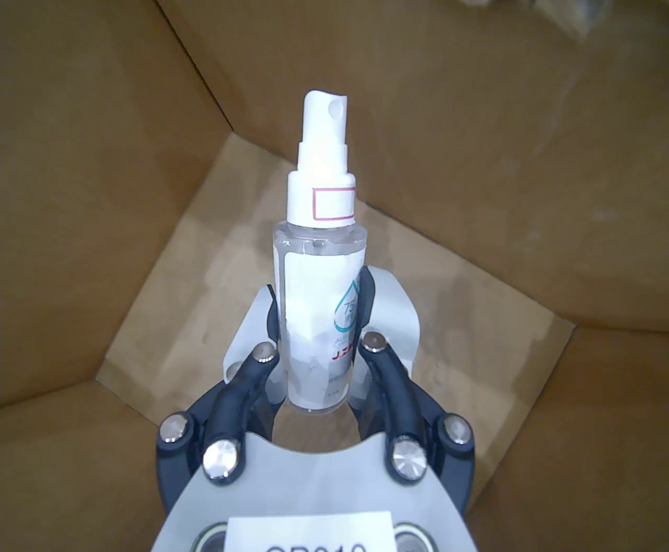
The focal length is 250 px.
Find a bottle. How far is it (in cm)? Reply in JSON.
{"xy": [319, 244], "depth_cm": 8.6}
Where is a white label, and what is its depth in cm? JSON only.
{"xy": [366, 531], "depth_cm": 4.6}
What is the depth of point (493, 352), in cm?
16.5
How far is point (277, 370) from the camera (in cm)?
8.8
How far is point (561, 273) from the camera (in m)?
0.122
